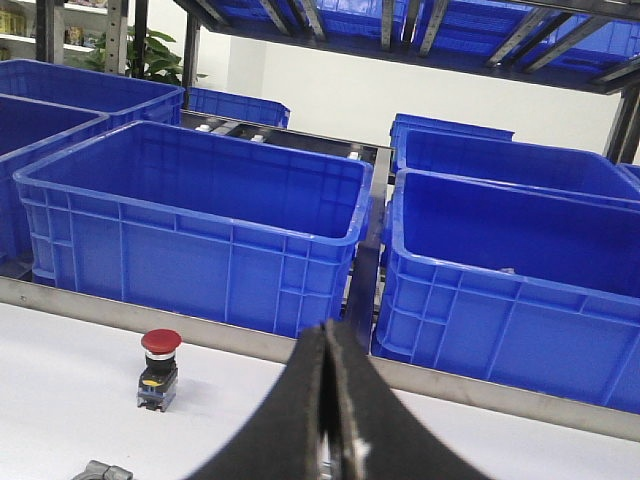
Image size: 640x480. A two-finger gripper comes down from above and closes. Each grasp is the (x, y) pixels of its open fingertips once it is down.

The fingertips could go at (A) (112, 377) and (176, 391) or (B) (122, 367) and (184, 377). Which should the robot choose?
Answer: B

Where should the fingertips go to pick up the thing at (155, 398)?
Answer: [[128, 365], [189, 364]]

